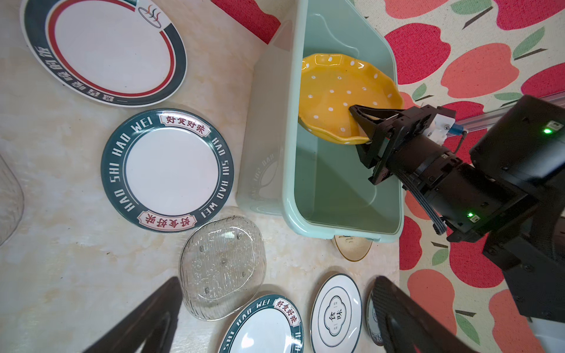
1. Straight-line distance, point (x=176, y=336) to point (x=342, y=70) (m)?
0.497 m
2. I need to know: is point (x=355, y=245) over 1.1 m from the camera? Answer yes or no.
no
3. Which would the camera see as farther away: point (x=58, y=144) or point (x=176, y=336)?
point (x=176, y=336)
4. camera to point (x=146, y=68) distance pls
Give it in m.
0.317 m
